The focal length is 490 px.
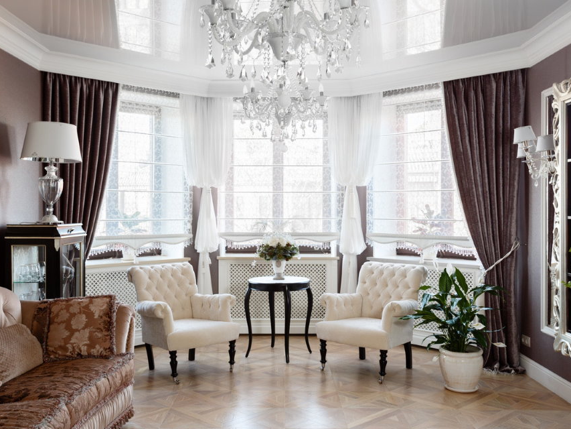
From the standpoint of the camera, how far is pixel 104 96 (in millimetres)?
4680

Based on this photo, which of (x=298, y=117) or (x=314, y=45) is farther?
(x=298, y=117)

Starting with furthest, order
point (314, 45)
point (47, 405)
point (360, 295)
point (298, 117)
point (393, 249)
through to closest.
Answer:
point (393, 249), point (360, 295), point (298, 117), point (314, 45), point (47, 405)

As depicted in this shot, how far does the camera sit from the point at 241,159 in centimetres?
552

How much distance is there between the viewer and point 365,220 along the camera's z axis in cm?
542

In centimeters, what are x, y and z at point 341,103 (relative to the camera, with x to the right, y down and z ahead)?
(61, -121, 537)

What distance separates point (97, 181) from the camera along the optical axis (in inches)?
181

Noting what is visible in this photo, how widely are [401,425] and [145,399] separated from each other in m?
1.81

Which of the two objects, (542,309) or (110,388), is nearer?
(110,388)

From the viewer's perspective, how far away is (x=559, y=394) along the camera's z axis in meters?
3.69

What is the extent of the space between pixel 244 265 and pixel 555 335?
3.03 m

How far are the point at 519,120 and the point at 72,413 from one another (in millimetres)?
4048

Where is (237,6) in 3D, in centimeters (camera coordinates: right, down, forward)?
(-25, -109, 257)

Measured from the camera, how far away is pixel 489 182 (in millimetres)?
4425

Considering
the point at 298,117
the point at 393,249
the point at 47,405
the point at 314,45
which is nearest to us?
the point at 47,405

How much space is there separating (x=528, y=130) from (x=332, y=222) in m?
2.32

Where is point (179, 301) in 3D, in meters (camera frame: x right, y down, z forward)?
(-0.97, 0.79, 4.44)

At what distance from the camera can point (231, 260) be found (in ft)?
17.6

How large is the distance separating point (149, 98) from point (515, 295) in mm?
4030

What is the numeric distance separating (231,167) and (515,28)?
3.06 m

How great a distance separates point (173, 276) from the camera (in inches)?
177

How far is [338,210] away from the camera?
17.9 feet

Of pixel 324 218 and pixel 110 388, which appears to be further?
pixel 324 218
